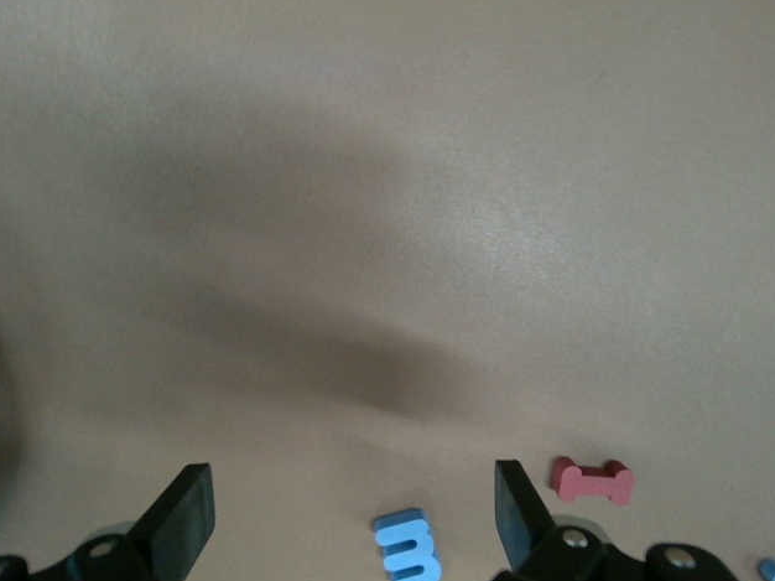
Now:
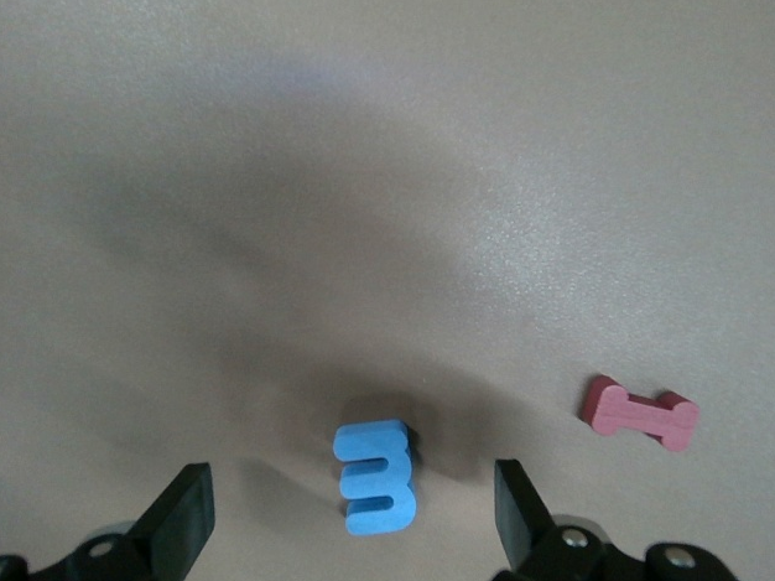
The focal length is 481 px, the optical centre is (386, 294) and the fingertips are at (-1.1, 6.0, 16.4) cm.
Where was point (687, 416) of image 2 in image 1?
[626, 481]
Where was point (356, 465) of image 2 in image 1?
[393, 547]
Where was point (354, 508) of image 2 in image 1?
[396, 577]
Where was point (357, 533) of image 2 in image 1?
out of view
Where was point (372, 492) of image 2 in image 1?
[407, 564]
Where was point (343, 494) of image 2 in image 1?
[387, 568]
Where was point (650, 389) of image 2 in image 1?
[599, 460]
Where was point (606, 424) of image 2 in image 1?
[568, 493]
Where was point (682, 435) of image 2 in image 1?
[625, 494]
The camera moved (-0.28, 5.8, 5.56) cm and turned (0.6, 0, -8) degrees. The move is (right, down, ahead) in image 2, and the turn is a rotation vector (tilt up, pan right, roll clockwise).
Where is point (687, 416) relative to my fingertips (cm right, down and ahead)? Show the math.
In image 1: (626, 481)
Lens distortion: small
Without the rotation = (626, 481) rotated by (-0.6, 0, 8) degrees = (598, 519)
Parallax in y = 519 - 416 = 103 px
Pixels from centre = 519 - 294 = 225 px
Depth = (focal length · move down - pixels from centre · move ahead) / parallax = (481 · 5.8 - 225 · 5.56) / 103 = (2789.8 - 1251) / 103 = 1538.8 / 103 = 14.9 cm
Right of the camera = (x - centre x) · depth / focal length = (687 - 386) · 14.9 / 481 = 9.3 cm
Down from the camera = (y - centre y) · depth / focal length = (416 - 294) · 14.9 / 481 = 3.8 cm
From the fingertips = (right, down, depth) - fingertips = (9.3, 3.8, 14.9) - (-1.1, 6.0, 16.4) = (10.4, -2.2, -1.5) cm
Between the fingers? no
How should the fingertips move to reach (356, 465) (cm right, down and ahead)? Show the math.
In image 1: (393, 547)
Lens distortion: small
Without the rotation = (393, 547) rotated by (-0.6, 0, 8) degrees = (357, 552)
Parallax in y = 552 - 465 = 87 px
Pixels from centre = 552 - 294 = 258 px
Depth = (focal length · move down - pixels from centre · move ahead) / parallax = (481 · 5.8 - 258 · 5.56) / 87 = (2789.8 - 1434.48) / 87 = 1355.32 / 87 = 15.6 cm
Right of the camera = (x - centre x) · depth / focal length = (356 - 386) · 15.6 / 481 = -1.0 cm
Down from the camera = (y - centre y) · depth / focal length = (465 - 294) · 15.6 / 481 = 5.5 cm
From the fingertips = (right, down, depth) - fingertips = (-1.0, 5.5, 15.6) - (-1.1, 6.0, 16.4) = (0.1, -0.5, -0.8) cm
Between the fingers? yes
